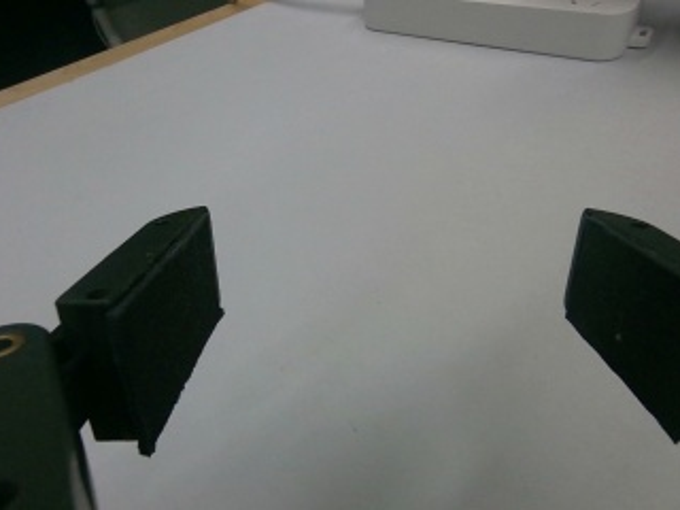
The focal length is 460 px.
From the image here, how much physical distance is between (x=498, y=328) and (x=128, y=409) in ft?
0.468

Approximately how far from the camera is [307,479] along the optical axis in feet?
0.505

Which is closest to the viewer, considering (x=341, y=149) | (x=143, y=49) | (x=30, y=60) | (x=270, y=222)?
(x=270, y=222)

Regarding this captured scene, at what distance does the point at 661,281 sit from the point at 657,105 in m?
0.244

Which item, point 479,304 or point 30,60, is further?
point 30,60

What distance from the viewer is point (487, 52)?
33.7cm

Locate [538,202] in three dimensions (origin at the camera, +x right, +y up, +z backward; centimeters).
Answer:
(9.8, 2.6, -22.3)

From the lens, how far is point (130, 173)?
30.0 cm

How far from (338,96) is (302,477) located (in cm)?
25.3

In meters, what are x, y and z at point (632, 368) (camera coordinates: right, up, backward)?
(0.056, -0.022, -0.086)

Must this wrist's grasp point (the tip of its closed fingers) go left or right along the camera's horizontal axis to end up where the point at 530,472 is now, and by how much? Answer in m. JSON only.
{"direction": "right", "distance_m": 0.046}

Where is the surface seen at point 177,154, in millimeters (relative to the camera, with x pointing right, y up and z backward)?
(-106, 66, -306)

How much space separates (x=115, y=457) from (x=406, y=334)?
0.117 metres

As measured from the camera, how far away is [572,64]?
0.306 m

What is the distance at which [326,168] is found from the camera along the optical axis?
27.0 centimetres

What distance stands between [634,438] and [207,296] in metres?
0.140

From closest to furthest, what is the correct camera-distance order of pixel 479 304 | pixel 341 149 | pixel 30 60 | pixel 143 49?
pixel 479 304 → pixel 341 149 → pixel 143 49 → pixel 30 60

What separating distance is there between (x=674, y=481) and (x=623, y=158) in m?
0.164

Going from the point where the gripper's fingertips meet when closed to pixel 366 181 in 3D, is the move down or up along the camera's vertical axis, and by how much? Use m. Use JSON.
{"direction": "up", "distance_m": 0.043}

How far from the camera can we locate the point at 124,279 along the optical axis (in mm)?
76

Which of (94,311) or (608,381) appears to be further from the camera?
(608,381)

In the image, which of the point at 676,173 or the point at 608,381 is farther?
the point at 676,173

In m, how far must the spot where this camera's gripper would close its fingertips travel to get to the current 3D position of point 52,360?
0.072

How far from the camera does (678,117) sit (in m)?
0.250

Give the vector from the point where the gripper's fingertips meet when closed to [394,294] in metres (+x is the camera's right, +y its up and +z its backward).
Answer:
(0.009, -0.015, -0.089)

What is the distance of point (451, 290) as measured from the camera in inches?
7.73

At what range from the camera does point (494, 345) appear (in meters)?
0.175
